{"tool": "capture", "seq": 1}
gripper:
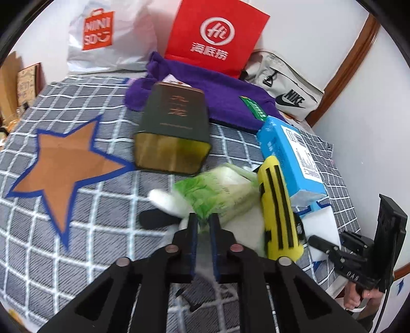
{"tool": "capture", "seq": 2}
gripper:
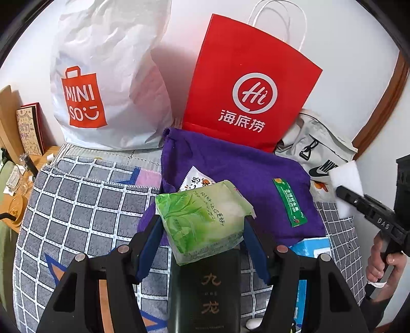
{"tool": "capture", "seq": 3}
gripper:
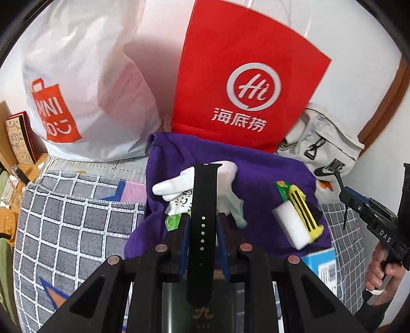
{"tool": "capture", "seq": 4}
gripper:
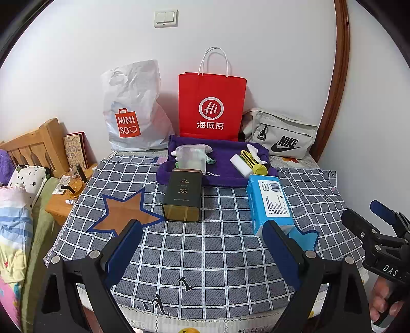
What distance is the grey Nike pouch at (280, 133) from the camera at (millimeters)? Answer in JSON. {"answer_mm": 538}
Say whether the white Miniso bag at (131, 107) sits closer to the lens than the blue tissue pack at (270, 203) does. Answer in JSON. {"answer": false}
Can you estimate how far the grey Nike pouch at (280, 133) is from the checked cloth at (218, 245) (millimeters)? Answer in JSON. {"answer_mm": 473}
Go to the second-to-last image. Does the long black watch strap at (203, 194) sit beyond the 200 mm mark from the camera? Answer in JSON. {"answer": false}
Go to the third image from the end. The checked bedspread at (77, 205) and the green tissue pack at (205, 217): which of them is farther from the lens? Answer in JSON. {"answer": "checked bedspread"}
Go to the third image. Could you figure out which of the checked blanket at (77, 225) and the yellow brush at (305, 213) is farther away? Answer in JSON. {"answer": "yellow brush"}
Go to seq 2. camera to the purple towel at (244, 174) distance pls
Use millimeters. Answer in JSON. {"answer_mm": 328}
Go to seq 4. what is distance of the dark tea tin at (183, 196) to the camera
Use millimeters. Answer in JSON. {"answer_mm": 331}
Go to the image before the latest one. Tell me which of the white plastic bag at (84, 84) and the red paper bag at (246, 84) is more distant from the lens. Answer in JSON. {"answer": "red paper bag"}
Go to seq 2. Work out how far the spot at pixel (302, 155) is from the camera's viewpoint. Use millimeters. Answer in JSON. {"answer_mm": 350}
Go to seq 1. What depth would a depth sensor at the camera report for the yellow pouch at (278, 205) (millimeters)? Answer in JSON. {"answer_mm": 132}
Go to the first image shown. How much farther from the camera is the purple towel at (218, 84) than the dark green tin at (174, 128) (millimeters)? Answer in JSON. {"answer_mm": 236}
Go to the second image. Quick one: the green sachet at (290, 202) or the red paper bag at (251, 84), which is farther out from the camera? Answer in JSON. {"answer": "green sachet"}
